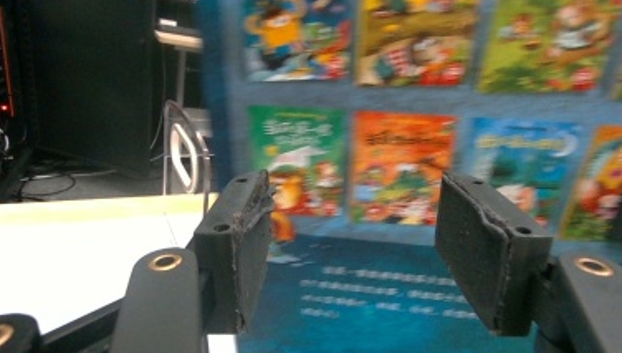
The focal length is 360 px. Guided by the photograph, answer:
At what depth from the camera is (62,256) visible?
331 millimetres

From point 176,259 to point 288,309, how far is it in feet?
0.405

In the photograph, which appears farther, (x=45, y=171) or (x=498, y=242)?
(x=45, y=171)

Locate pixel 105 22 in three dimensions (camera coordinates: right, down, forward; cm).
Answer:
(-81.4, -60.9, 143.6)

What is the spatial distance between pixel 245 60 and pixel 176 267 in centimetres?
10.0

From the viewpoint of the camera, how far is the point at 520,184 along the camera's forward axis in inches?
5.72

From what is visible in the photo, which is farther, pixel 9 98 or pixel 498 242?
pixel 9 98

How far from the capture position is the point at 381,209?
0.157 metres

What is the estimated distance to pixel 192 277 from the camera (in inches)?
2.49

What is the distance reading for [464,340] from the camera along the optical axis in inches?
6.79

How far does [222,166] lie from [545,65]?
136mm

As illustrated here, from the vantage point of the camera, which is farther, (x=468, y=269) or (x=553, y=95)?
(x=553, y=95)

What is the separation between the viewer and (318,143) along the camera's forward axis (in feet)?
0.497

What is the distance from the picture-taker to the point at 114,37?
1.443m

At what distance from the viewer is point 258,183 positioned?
0.314 ft

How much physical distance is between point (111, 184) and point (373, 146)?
1.869 meters

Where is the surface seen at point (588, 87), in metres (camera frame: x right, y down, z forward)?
(0.104, -0.034, 0.132)

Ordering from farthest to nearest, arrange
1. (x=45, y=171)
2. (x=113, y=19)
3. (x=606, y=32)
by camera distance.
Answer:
(x=45, y=171) > (x=113, y=19) > (x=606, y=32)

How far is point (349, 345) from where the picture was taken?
0.181m

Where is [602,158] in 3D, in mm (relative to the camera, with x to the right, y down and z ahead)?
(115, -7, 138)

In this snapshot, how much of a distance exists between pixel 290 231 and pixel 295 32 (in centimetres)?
8.6

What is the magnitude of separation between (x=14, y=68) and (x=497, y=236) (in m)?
2.005

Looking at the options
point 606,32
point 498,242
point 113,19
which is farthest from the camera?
point 113,19
